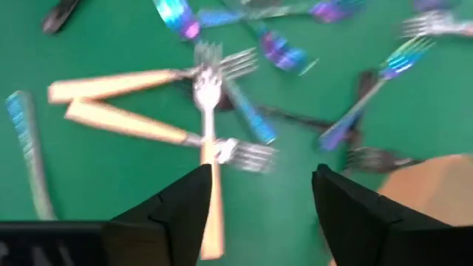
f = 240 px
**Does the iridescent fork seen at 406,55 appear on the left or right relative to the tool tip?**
right

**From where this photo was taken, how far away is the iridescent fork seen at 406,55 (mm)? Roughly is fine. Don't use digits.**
two hundred ninety-one millimetres

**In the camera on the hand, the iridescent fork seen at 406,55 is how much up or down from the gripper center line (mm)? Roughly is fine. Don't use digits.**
up forty-three millimetres

